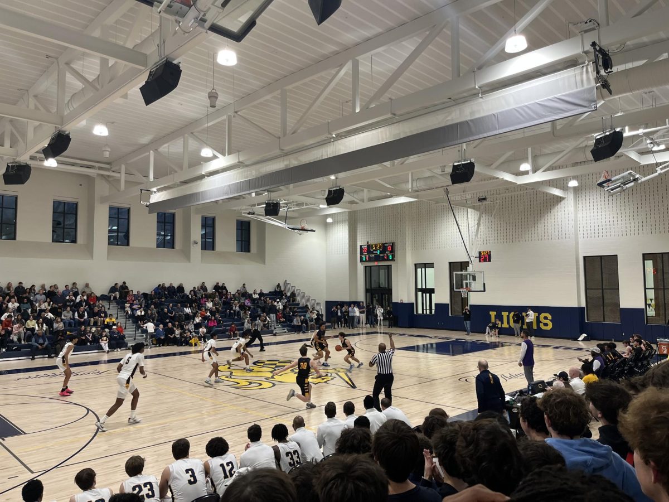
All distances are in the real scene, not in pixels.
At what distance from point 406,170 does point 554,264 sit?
38.2 ft

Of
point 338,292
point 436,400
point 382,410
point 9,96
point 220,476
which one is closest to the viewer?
point 220,476

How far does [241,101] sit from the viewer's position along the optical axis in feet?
44.2

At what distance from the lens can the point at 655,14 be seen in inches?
269

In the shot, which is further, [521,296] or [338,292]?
[338,292]

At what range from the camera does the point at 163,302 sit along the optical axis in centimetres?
2550

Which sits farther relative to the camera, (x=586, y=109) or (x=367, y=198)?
(x=367, y=198)

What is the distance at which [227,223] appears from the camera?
31281 mm

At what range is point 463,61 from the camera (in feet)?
38.2

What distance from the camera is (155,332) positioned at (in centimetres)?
2239

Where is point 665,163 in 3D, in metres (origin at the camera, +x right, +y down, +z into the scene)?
(13.92, -3.69, 19.80)

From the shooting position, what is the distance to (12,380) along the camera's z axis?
559 inches

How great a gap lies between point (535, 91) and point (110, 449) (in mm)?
9535

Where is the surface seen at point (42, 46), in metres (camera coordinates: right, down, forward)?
(-6.77, -4.73, 10.91)

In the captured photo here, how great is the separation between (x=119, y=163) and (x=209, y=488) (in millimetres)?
19323

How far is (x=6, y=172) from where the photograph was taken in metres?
14.6

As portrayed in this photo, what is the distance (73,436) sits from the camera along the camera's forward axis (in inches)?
349

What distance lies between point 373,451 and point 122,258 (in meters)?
26.1

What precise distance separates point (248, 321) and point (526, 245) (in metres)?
15.5

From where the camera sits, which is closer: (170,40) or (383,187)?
(170,40)

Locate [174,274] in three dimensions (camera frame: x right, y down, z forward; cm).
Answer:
(-944, 136, 2775)

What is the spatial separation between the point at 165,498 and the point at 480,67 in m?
9.38

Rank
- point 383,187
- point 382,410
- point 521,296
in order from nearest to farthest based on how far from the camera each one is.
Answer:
point 382,410 < point 383,187 < point 521,296
